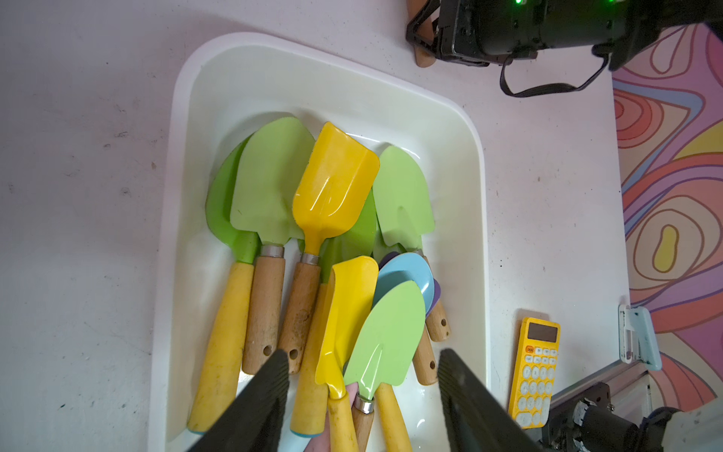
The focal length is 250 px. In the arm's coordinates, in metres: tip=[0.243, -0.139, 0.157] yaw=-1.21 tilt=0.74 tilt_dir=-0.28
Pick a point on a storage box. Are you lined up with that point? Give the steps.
Storage box: at (479, 196)
Where the gripper would land if lowered straight down: (291, 305)
Error right in the image ≈ 0.165 m
Error up in the image ≈ 0.088 m
Image right, in the arm's axes = (cos(yaw), sin(yaw)) = (cos(-1.21), sin(-1.21)) = (0.353, -0.936)
Image up, in the arm's axes = (-sin(yaw), cos(yaw)) = (0.936, 0.353)
Move = error right × image right + error up × image up = 0.165 × (0.353, -0.936) + 0.088 × (0.936, 0.353) = (0.141, -0.123) m
Target = tip + move = (0.243, -0.139) + (0.141, -0.123) = (0.384, -0.262) m
Distance to move = √(0.141² + (-0.123)²) = 0.187 m
Lined up (within 0.02 m)? 0.187 ≥ 0.02, so no
